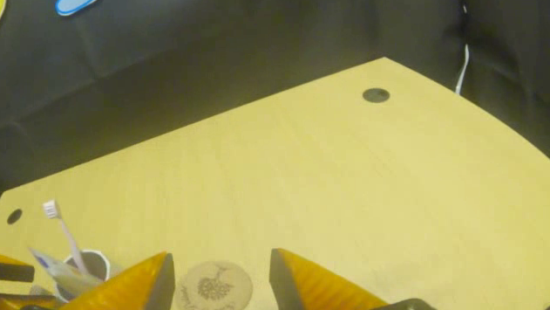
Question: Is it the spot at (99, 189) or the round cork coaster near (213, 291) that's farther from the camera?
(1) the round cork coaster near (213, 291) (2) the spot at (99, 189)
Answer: (2) the spot at (99, 189)

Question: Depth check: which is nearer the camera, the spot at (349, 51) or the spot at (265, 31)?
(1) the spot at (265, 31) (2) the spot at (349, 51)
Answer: (1) the spot at (265, 31)

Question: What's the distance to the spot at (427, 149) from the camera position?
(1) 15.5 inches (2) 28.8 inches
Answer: (1) 15.5 inches

